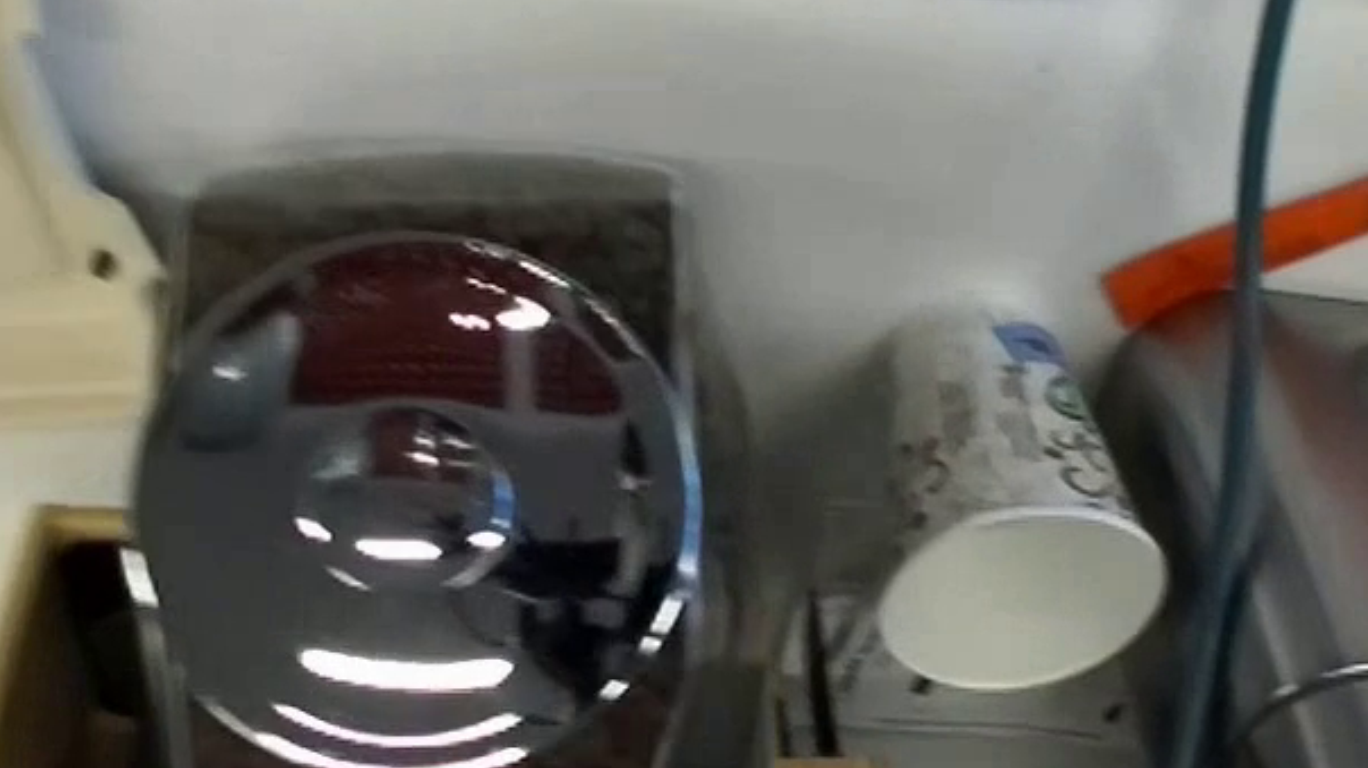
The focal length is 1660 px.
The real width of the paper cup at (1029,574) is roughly 0.065m.
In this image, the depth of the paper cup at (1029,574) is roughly 0.502m.
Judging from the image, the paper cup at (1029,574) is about 0.115m long.
